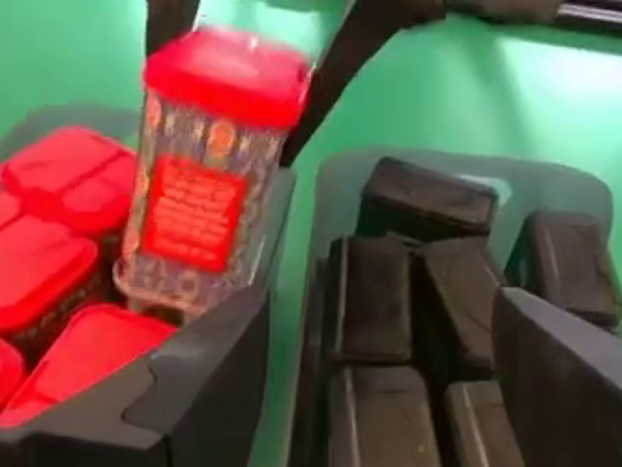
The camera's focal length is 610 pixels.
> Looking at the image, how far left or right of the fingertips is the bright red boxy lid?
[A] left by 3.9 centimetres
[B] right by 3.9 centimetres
A
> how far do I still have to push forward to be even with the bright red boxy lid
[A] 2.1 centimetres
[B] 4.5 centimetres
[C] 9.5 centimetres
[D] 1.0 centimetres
C
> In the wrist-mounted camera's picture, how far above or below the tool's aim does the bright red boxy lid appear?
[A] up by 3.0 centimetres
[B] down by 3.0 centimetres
A
